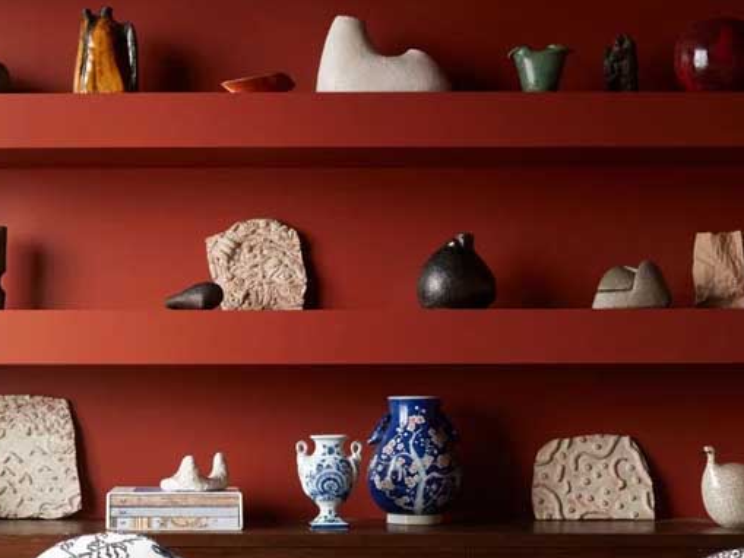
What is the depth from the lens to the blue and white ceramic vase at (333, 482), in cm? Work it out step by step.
Edges: (329, 434), (329, 531)
Real span parallel to the image plane ≈ 24.6 cm
Apparent span = 531 - 434 = 97 px
Focal length ≈ 1570 px
Depth = focal length * real span / apparent span = 1570 * 24.6 / 97 = 398.2 cm
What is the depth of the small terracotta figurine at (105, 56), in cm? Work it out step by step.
Edges: (105, 7), (105, 94)
Real span parallel to the image plane ≈ 22.3 cm
Apparent span = 94 - 7 = 87 px
Depth = focal length * real span / apparent span = 1570 * 22.3 / 87 = 402.4 cm
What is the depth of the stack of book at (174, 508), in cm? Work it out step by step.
Edges: (105, 510), (244, 510)
Real span parallel to the image plane ≈ 34.0 cm
Apparent span = 244 - 105 = 139 px
Depth = focal length * real span / apparent span = 1570 * 34.0 / 139 = 384.0 cm
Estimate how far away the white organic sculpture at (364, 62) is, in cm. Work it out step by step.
Edges: (316, 76), (447, 80)
Real span parallel to the image plane ≈ 33.5 cm
Apparent span = sqrt((447 - 316)^2 + (80 - 76)^2) = 131 px
Depth = focal length * real span / apparent span = 1570 * 33.5 / 131 = 401.5 cm
